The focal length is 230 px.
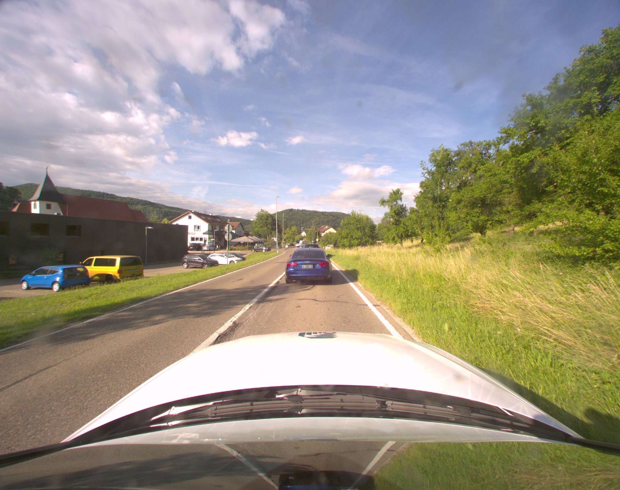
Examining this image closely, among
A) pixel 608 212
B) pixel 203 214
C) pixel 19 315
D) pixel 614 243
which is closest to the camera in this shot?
pixel 614 243

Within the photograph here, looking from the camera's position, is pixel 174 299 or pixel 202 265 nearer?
pixel 174 299

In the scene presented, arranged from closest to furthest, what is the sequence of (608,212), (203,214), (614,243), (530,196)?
(614,243)
(608,212)
(530,196)
(203,214)

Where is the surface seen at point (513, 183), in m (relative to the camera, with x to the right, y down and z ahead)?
(10.65, -3.19, 12.40)

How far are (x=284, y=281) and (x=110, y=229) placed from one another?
1171 inches

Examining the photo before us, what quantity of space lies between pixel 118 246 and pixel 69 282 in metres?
17.7

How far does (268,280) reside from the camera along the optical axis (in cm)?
982

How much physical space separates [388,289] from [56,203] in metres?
89.1

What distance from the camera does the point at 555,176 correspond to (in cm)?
616

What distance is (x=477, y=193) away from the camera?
18.0 metres

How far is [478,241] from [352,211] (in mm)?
27275

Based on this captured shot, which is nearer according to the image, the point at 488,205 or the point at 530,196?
the point at 530,196

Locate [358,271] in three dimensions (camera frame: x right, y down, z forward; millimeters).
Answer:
(2164, 1328, 11371)

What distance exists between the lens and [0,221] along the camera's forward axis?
19.6 meters

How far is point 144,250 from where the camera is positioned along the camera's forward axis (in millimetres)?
32138

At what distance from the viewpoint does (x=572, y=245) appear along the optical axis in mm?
6098

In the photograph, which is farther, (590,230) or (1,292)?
(1,292)

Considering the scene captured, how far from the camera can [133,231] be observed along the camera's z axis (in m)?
30.5

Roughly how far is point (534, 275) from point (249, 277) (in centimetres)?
989

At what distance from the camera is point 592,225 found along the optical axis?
5014 mm

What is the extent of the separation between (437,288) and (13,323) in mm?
11110

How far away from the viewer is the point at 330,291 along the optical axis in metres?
7.57

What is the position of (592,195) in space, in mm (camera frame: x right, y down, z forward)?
(6976, -1180, 5816)
